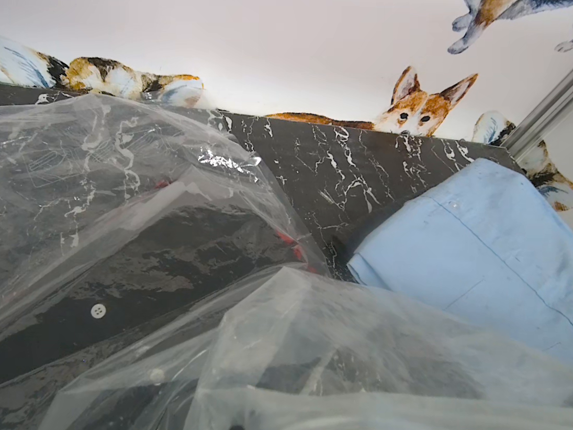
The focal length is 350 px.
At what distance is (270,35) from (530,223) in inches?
15.97

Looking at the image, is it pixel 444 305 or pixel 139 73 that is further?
pixel 139 73

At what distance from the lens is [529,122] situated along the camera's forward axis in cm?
75.1

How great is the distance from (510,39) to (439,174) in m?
0.21

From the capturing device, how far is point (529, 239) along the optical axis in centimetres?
43.9

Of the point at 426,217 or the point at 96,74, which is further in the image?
the point at 96,74

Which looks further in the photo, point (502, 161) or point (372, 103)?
point (502, 161)

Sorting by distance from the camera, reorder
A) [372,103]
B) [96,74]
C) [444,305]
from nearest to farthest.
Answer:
[444,305] < [96,74] < [372,103]

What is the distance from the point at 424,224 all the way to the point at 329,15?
0.31 meters

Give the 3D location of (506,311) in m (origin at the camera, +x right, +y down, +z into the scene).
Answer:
(0.216, 0.092, 0.371)

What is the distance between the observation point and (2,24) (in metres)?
0.43

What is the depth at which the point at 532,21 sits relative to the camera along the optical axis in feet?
1.98

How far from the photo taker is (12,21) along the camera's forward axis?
0.43 m

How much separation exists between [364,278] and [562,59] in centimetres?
56.7

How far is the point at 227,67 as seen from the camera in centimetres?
54.1

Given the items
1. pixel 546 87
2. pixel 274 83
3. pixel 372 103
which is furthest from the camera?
pixel 546 87

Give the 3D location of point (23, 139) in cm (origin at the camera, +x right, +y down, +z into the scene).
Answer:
(-32.1, -8.6, 40.3)

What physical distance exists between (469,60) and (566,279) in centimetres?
36.6

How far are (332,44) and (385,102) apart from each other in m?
0.15

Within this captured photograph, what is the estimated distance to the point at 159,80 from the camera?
0.53 meters

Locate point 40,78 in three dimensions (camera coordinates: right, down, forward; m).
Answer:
(-0.355, -0.183, 0.484)

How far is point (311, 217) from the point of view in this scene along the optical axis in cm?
47.8

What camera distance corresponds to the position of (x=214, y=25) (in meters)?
0.49
